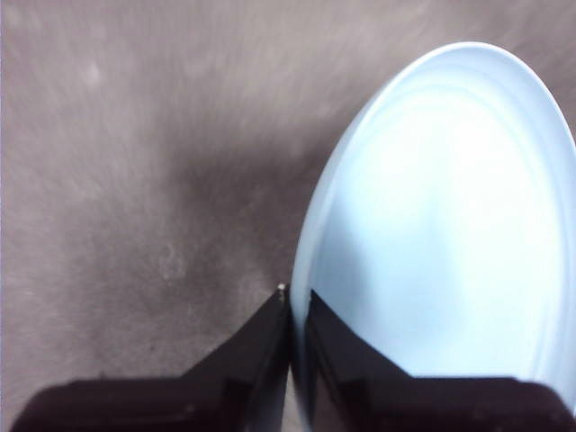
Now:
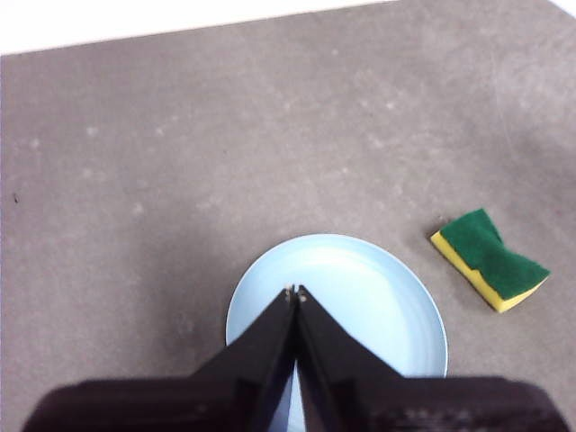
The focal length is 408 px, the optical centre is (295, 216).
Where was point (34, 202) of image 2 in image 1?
out of view
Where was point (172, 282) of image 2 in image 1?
[152, 196]
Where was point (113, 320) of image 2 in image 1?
[64, 257]
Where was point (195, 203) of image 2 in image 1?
[184, 65]
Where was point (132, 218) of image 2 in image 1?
[87, 90]
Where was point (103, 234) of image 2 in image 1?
[42, 117]
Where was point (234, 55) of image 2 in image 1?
out of view
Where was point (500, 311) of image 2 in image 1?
out of view
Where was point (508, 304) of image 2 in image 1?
out of view
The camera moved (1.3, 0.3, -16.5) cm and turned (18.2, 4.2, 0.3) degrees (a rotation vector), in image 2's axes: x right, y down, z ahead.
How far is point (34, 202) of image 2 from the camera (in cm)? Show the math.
Match in image 1: out of view, so can't triangulate
Estimated depth: about 45.2 cm
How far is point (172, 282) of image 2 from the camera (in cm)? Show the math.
Match in image 1: (152, 196)
Lens distortion: small
With the camera's turn undone = (152, 196) rotated by (-18.2, -4.2, -0.3) degrees = (111, 331)
Parallax in x = 111 - 172 = -61 px
Pixels from centre = 111 - 295 = -184 px
Depth = (focal length * move right - pixels from centre * move ahead) / parallax = (408 * 1.3 - (-184) * (-16.5)) / (-61) = (530.4 - 3036) / (-61) = -2505.6 / (-61) = 41.1 cm
